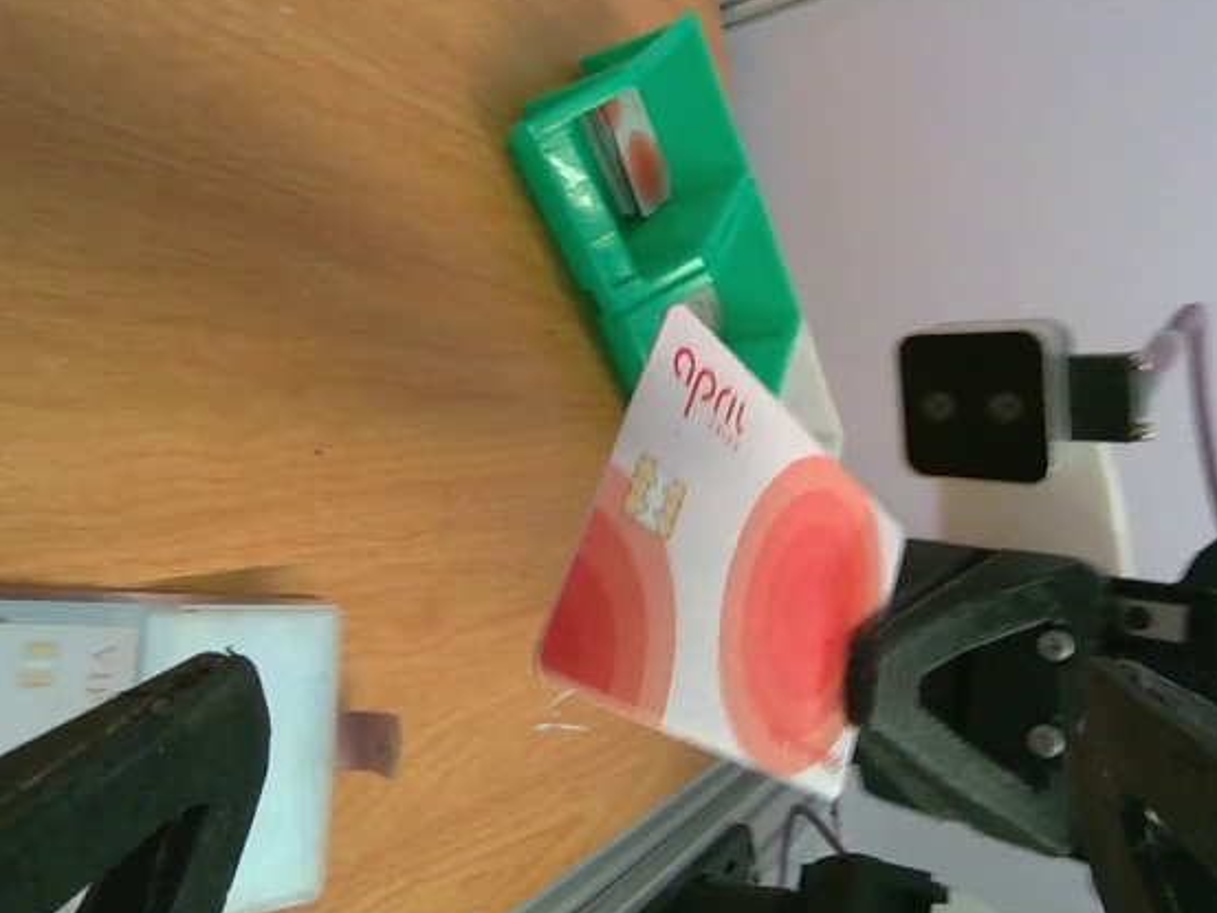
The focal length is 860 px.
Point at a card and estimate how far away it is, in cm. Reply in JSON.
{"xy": [733, 562], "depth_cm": 13.1}
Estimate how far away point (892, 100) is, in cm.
81.3
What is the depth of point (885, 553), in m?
0.17
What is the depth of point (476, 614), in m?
0.41
